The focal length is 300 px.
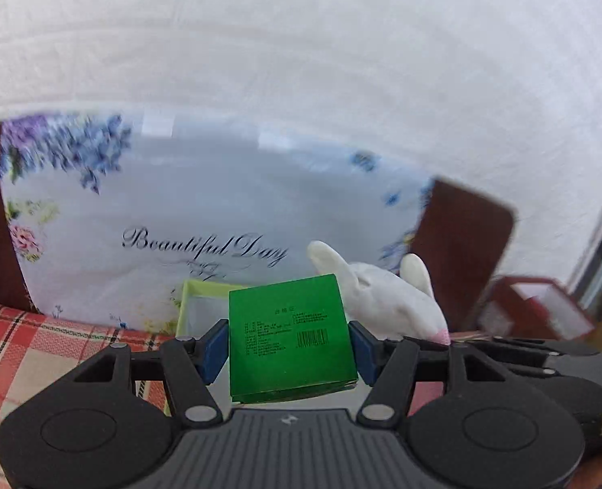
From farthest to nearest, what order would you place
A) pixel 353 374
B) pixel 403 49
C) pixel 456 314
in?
1. pixel 456 314
2. pixel 403 49
3. pixel 353 374

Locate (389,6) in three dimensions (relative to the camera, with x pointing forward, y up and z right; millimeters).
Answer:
(227, 245, 94)

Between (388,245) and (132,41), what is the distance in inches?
13.92

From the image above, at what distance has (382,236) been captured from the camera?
0.337 m

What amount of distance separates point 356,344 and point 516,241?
0.489m

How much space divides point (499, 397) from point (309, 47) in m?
0.294

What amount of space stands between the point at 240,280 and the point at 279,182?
11.6 centimetres

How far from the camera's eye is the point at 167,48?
0.693ft

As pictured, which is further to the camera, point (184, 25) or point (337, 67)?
point (337, 67)

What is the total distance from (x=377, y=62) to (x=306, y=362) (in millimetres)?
283

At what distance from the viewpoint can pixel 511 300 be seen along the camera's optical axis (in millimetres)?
432

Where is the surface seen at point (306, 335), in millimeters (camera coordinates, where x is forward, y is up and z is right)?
(132, -41, 2)

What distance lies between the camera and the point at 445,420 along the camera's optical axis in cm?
5.2

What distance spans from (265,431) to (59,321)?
0.391 metres

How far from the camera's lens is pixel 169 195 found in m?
0.260

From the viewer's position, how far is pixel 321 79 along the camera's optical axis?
0.259m

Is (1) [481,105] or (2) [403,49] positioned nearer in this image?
(2) [403,49]

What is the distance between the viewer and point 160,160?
0.242m

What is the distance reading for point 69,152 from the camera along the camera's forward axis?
211mm

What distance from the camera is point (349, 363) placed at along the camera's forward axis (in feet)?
0.401

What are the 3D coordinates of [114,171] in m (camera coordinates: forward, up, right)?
(0.234, 0.069, -0.171)

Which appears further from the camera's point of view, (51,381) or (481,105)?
(481,105)

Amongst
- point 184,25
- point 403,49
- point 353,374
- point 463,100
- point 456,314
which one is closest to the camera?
point 353,374
